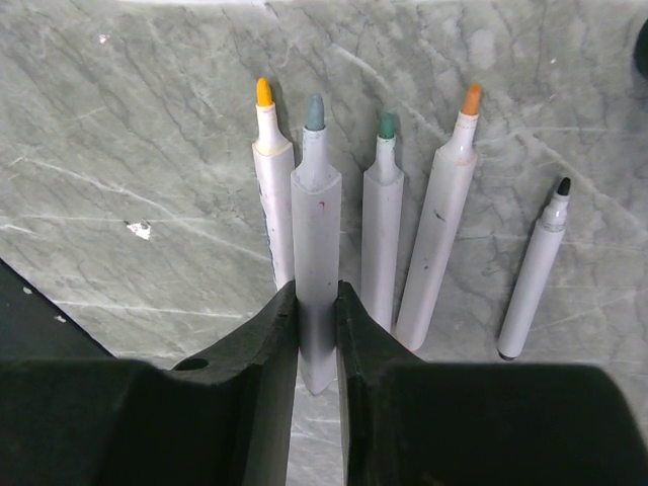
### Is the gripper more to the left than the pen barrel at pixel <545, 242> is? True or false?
true

